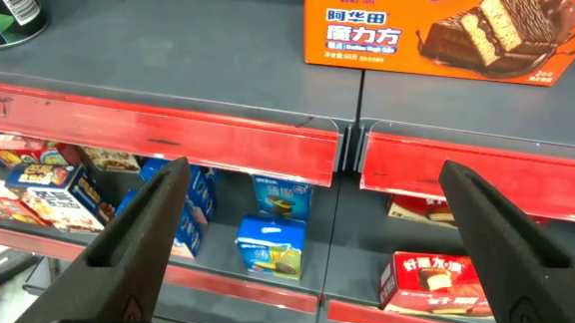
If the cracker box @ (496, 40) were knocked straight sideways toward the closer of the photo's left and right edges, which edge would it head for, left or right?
Right
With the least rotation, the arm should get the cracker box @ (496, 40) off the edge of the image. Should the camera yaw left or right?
Left
